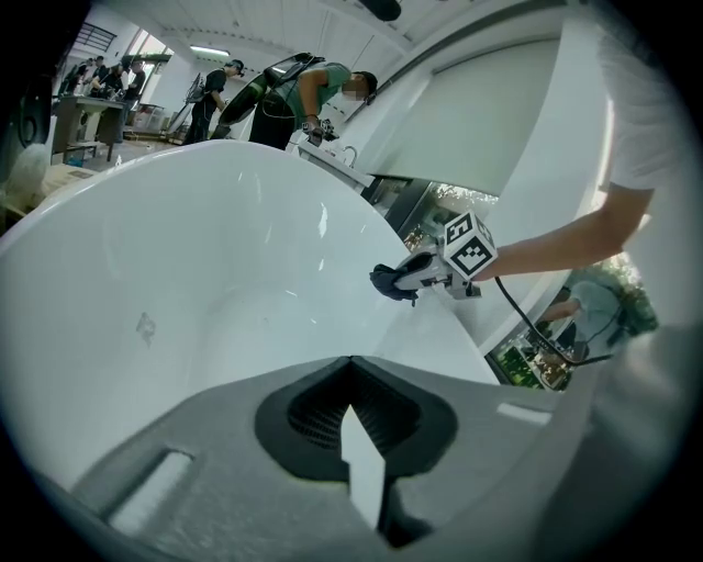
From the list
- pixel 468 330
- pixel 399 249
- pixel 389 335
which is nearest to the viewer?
pixel 468 330

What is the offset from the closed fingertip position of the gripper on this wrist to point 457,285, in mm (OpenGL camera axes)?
(189, 40, -166)

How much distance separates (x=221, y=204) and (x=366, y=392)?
0.601 metres

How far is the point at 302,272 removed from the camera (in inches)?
27.43

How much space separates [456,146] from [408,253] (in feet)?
2.415

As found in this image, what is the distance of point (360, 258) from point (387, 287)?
0.989ft

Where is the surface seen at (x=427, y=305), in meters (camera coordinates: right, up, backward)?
(0.185, -0.065, -0.372)

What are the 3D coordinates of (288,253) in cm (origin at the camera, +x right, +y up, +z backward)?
(-26.0, 10.8, -67.1)

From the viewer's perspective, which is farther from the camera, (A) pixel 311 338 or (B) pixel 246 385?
(A) pixel 311 338

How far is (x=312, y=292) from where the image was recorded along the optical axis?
2.261 feet

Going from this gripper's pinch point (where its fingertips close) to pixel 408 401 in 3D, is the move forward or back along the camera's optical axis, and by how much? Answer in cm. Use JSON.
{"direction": "back", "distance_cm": 5.1}

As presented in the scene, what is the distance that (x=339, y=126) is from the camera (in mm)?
3328

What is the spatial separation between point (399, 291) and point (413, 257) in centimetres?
8.1

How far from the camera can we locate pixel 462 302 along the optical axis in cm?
36.4

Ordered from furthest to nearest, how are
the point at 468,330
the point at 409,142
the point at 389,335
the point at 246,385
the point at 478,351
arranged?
the point at 409,142
the point at 389,335
the point at 468,330
the point at 478,351
the point at 246,385

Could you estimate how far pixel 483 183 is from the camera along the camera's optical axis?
1.650 ft

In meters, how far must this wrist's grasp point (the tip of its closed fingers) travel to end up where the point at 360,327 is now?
0.419

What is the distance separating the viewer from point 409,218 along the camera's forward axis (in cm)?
116.1

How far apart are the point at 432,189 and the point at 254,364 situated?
141.8 centimetres

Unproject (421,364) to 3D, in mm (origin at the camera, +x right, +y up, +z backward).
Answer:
(156, -190, -325)

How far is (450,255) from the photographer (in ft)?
0.758

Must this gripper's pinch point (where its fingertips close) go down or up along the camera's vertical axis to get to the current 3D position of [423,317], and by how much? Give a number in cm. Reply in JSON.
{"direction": "down", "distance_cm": 3.9}

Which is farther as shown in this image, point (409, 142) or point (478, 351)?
point (409, 142)

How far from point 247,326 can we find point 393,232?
636mm

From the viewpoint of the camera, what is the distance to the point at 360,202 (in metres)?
0.733

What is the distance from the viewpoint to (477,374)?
0.750ft

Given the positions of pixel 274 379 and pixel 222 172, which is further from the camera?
pixel 222 172
